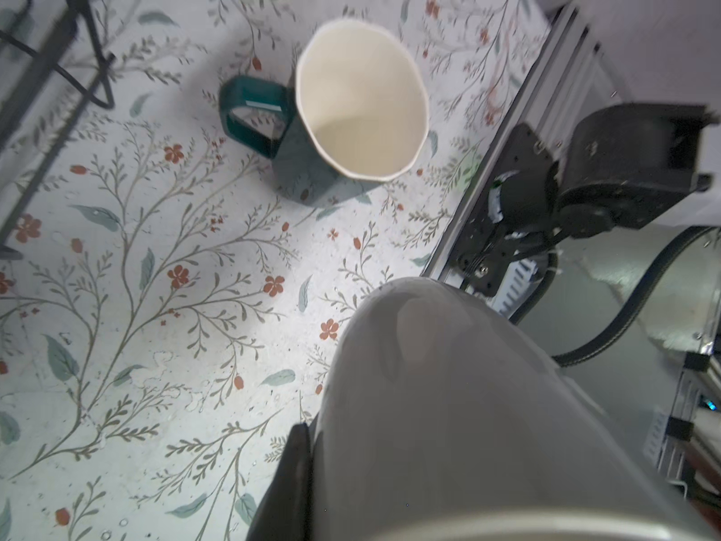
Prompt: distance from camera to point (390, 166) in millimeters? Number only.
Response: 182

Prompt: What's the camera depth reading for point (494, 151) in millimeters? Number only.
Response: 377

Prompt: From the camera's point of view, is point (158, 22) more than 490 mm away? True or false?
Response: False.

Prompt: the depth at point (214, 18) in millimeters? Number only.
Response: 233

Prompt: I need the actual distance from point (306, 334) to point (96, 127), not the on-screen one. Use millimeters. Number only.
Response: 213

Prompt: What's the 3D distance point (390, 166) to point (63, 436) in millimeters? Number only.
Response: 269

